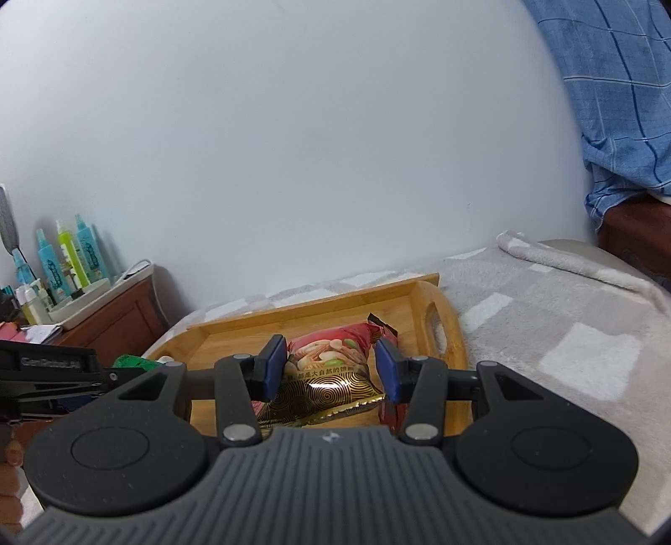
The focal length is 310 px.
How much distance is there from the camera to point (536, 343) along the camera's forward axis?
0.23 metres

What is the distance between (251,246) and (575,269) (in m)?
0.57

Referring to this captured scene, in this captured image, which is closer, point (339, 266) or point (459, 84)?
point (459, 84)

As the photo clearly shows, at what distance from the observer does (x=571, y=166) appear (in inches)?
17.72

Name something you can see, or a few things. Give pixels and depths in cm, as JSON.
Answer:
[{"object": "red packet", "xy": [331, 361], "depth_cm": 13.3}]

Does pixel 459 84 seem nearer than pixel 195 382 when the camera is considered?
No

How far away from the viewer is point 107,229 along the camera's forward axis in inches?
26.84

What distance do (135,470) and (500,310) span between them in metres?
0.34

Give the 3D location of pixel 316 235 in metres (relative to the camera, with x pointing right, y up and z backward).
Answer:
(-0.028, 0.059, -0.594)

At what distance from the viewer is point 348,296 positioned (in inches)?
15.51

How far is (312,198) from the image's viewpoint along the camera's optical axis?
0.57 m

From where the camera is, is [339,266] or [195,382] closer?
[195,382]

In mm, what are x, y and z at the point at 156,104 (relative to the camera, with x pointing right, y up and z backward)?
(-384, 356, -539)

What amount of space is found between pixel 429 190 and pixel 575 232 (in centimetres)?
33.1

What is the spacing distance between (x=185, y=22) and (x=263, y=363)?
720mm

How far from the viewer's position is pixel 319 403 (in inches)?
4.83

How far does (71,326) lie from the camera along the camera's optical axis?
0.42m

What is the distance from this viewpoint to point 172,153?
0.58 metres
